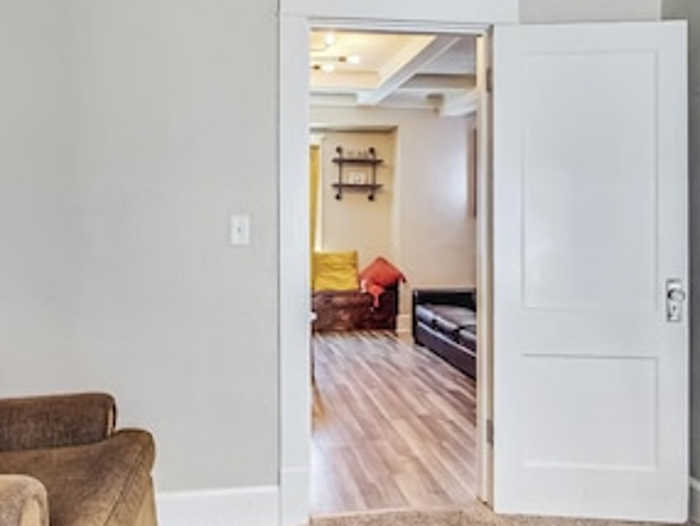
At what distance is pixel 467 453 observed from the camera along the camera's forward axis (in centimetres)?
384

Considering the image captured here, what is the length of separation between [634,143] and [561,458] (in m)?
1.30

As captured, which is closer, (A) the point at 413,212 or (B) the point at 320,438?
(B) the point at 320,438

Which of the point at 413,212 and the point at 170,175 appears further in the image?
the point at 413,212

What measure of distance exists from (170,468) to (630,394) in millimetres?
1845

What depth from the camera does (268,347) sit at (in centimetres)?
288

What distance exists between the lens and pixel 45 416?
2415 mm

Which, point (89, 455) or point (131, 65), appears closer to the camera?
point (89, 455)

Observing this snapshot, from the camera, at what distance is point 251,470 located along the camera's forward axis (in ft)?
9.38

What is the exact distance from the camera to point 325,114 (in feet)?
27.0

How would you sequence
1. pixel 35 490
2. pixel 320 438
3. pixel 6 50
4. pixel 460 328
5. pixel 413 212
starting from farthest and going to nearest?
pixel 413 212, pixel 460 328, pixel 320 438, pixel 6 50, pixel 35 490

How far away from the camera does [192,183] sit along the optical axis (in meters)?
2.81

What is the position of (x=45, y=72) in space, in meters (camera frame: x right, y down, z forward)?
(-1.13, -0.70, 2.70)

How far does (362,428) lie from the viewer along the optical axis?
4.36 meters

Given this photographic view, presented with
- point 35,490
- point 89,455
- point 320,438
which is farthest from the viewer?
point 320,438

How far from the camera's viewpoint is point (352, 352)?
23.2 ft

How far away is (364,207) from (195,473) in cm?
620

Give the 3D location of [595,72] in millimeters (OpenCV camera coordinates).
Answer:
(984, -760, 2889)

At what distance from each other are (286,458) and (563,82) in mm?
1875

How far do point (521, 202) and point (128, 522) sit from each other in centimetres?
187

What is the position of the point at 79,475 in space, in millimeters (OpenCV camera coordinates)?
(-788, 621, 2106)

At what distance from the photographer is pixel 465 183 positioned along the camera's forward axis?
8516 millimetres

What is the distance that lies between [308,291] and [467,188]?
19.1ft
